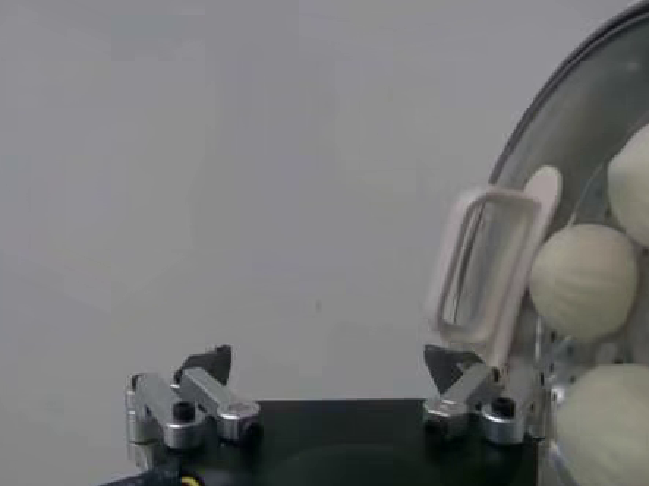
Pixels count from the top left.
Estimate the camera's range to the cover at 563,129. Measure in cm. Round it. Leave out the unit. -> 35
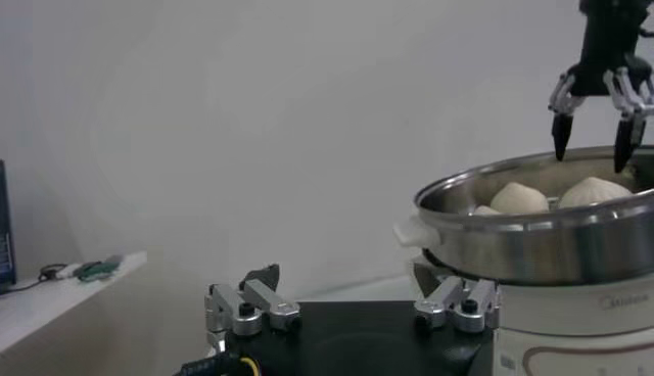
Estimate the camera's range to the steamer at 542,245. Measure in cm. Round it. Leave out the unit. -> 30
